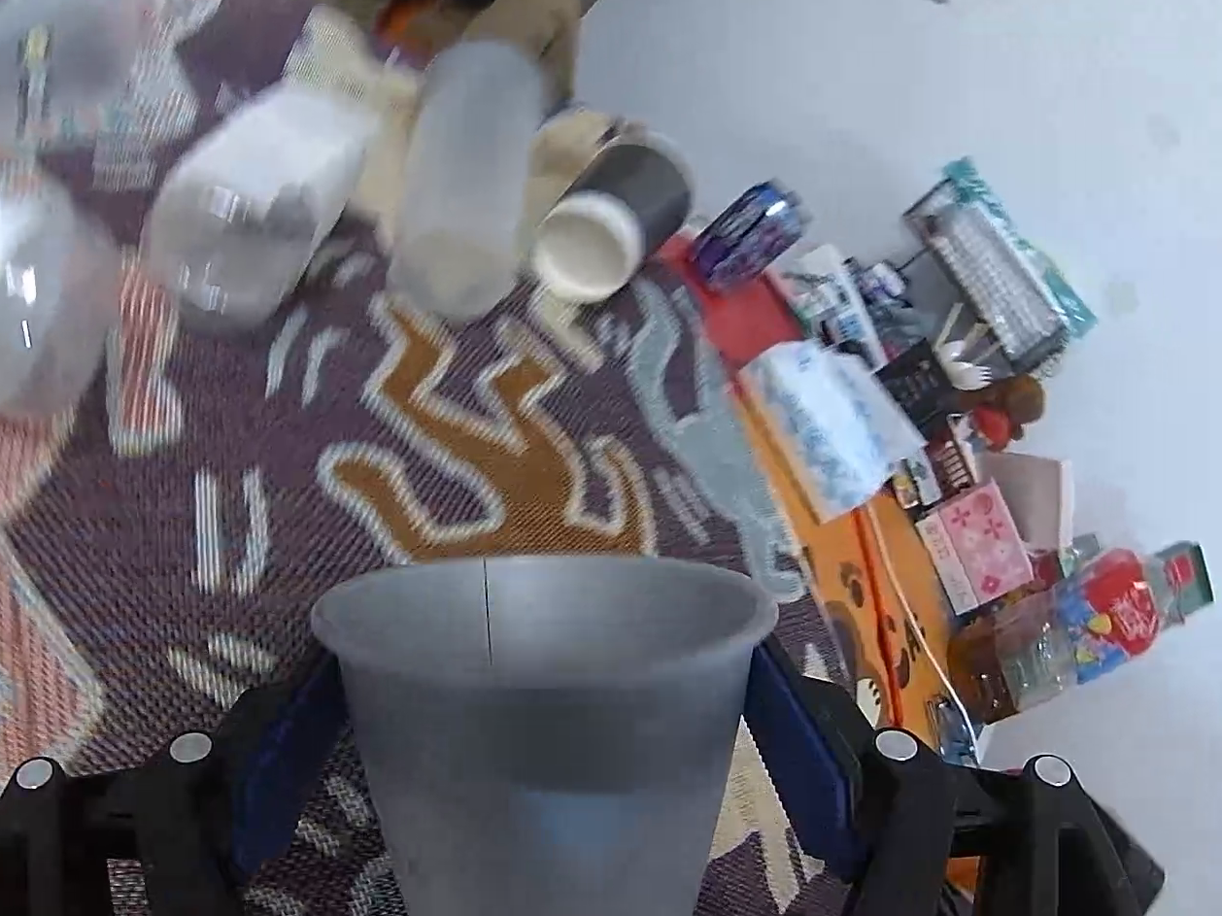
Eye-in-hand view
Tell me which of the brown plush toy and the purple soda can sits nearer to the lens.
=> the purple soda can
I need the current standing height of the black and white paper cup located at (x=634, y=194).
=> 7.6 centimetres
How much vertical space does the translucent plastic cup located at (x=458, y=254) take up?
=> 7.6 centimetres
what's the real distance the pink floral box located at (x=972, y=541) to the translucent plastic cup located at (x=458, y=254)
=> 64.6 centimetres
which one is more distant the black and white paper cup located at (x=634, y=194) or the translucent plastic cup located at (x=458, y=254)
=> the black and white paper cup
